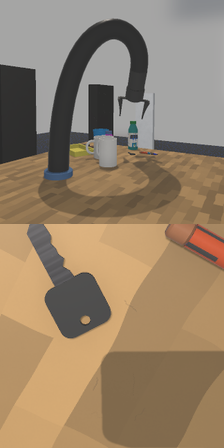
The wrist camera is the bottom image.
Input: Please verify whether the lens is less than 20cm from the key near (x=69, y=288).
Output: no
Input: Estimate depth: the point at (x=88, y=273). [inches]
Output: Close to 10.8in.
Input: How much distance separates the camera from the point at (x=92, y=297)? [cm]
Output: Estimated at 27.4cm.
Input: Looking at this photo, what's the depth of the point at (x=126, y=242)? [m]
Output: It's 0.274m away.
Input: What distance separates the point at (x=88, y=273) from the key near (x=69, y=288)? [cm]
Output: Close to 1.0cm.
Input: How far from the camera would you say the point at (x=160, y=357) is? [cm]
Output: I'd say 28.3cm.
